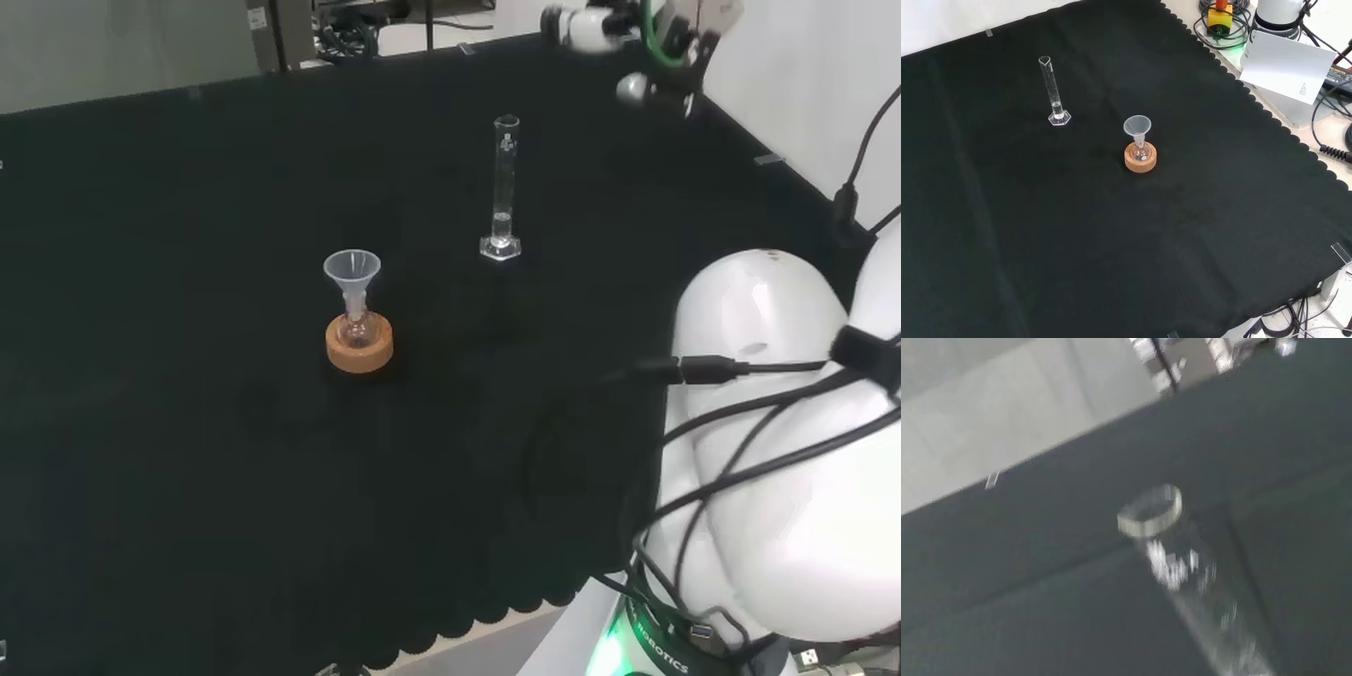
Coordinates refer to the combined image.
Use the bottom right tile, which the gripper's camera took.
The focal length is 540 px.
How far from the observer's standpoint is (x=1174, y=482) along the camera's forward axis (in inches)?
24.60

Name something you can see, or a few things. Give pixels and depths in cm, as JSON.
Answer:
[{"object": "cylinder", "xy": [1188, 567], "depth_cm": 23.4}]

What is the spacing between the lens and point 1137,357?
1.87 meters

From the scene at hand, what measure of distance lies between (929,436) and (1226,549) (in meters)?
1.61

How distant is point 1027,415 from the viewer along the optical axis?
75.19 inches

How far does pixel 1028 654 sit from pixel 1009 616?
71 mm

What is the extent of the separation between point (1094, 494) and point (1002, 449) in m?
1.35

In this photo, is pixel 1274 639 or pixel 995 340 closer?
pixel 1274 639

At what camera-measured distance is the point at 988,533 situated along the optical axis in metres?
0.74

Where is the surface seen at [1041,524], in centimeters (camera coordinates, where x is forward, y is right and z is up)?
(68.7, -10.9, -2.3)

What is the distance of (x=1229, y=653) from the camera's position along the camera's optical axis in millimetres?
268

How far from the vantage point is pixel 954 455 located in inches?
76.04

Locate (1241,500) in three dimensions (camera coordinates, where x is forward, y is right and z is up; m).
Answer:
(0.542, 0.115, 0.007)

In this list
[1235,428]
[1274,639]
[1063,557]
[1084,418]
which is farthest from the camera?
[1084,418]

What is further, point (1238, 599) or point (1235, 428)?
point (1235, 428)

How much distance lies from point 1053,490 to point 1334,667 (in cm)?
47.9

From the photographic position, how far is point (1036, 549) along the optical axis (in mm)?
645

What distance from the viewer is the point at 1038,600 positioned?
0.56m
